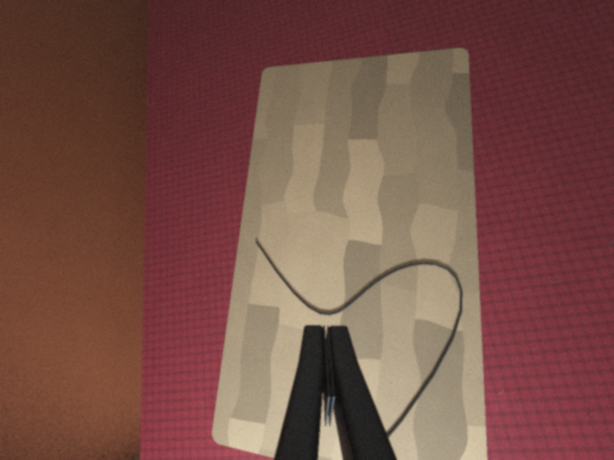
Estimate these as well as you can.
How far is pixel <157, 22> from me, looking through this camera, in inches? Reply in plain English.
In camera coordinates, pixel <157, 22> has a depth of 22.8 inches.
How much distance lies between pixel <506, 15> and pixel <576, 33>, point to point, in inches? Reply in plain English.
The distance from pixel <506, 15> to pixel <576, 33> is 4.1 inches.
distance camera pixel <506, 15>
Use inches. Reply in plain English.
The range from the camera to pixel <506, 15> is 16.1 inches.
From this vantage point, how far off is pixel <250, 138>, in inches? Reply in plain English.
Seen from the camera, pixel <250, 138> lies at a depth of 18.1 inches.
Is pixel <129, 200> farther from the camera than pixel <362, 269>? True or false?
true
